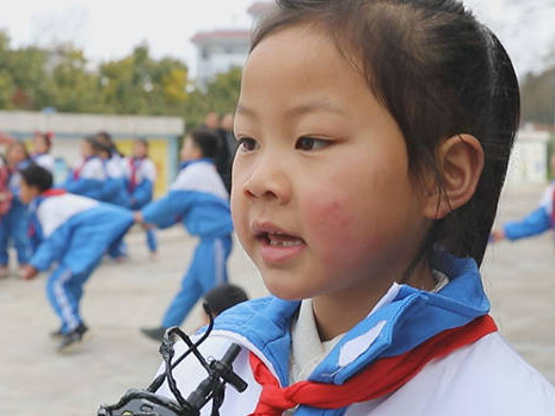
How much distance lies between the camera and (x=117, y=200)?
10.9m

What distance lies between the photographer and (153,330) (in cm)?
606

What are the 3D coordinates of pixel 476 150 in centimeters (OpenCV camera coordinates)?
(22, -6, 103)

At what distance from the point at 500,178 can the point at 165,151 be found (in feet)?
48.3

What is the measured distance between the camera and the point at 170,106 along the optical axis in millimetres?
28030

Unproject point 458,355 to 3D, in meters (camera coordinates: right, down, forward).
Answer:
(0.19, 0.15, 0.98)

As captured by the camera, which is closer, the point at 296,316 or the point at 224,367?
the point at 224,367

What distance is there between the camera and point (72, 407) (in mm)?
4806

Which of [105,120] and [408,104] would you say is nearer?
[408,104]

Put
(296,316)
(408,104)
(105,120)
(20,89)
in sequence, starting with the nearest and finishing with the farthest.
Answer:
(408,104) → (296,316) → (105,120) → (20,89)

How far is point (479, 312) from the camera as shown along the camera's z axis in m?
0.98

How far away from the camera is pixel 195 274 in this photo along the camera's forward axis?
20.2 feet

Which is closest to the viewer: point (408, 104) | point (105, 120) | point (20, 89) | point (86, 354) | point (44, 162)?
point (408, 104)

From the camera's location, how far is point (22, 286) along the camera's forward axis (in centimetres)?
898

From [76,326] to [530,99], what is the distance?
37.4 meters

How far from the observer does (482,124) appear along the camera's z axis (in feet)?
3.46

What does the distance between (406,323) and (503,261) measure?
10093mm

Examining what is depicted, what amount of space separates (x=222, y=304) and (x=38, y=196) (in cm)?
324

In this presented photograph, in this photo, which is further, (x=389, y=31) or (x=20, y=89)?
(x=20, y=89)

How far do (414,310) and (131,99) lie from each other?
89.0 feet

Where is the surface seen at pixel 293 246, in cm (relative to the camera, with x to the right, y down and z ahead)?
(2, 4, 97)

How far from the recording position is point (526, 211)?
16462 millimetres

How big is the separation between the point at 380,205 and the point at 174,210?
17.9ft
